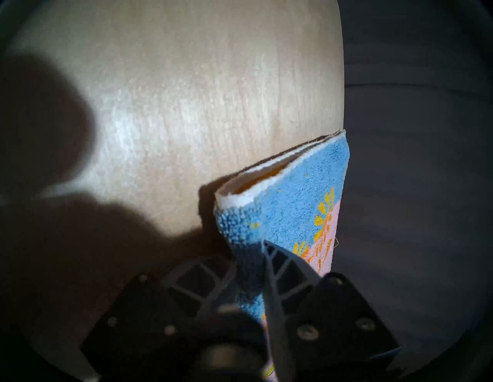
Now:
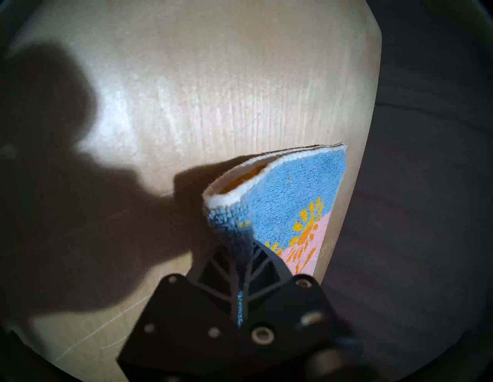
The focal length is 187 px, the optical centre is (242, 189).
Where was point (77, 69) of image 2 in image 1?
moved
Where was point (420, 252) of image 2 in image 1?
[423, 241]
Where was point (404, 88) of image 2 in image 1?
[377, 64]
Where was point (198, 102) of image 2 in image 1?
moved
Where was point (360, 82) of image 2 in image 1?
[312, 84]
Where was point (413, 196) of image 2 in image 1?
[407, 184]
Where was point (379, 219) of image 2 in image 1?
[373, 214]
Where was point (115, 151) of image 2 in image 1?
moved
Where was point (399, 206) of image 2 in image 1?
[393, 196]
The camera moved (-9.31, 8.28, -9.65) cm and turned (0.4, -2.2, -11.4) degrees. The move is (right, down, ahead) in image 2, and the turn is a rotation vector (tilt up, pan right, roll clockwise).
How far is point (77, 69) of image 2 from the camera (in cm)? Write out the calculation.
Same point in image 1: it moved, so can't triangulate
Estimated depth ≈ 5.3 cm
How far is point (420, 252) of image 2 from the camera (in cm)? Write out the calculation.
Same point in image 1: (423, 241)
Lens distortion: too large to triangulate
Estimated depth ≈ 72.4 cm
